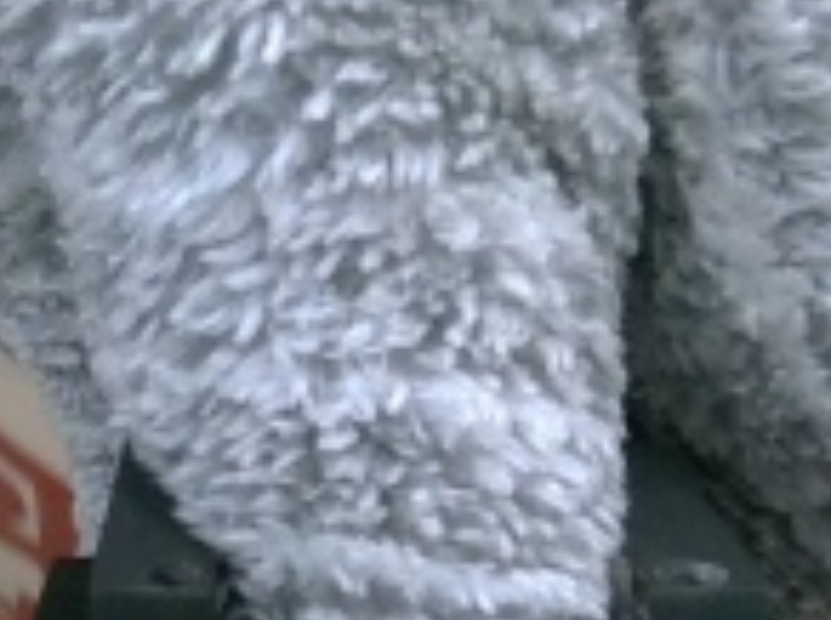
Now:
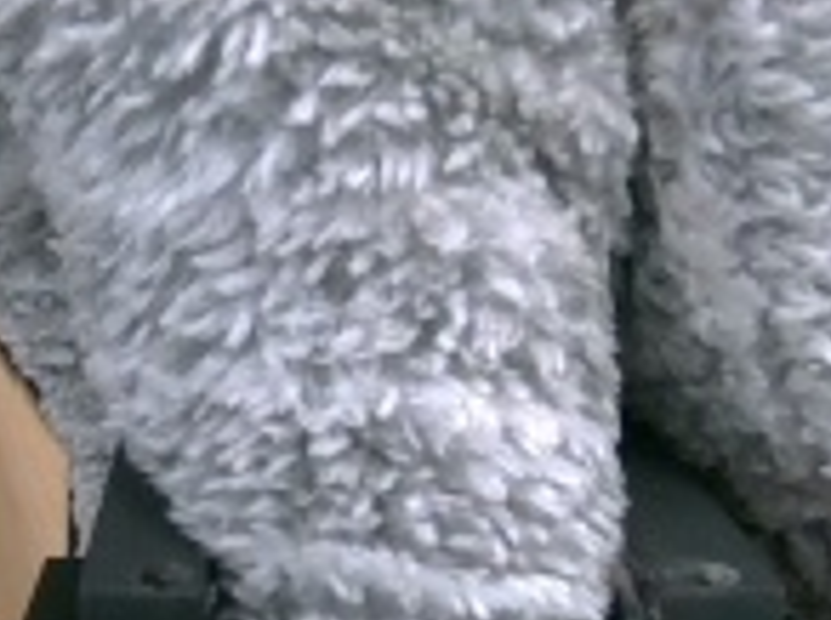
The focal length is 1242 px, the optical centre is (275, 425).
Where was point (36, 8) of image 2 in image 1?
moved
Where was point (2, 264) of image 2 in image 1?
moved
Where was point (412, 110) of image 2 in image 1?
moved
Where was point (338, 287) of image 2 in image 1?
moved
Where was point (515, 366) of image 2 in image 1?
moved
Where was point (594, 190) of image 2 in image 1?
moved
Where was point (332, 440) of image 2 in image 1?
moved
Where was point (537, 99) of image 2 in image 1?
moved
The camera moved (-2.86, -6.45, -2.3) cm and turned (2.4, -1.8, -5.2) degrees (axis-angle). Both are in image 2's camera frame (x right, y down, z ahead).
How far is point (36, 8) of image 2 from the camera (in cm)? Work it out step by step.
Same point in image 1: it moved, so can't triangulate
Depth ≈ 7.6 cm
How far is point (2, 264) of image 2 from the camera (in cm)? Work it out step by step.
Same point in image 1: it moved, so can't triangulate
Depth ≈ 8.9 cm
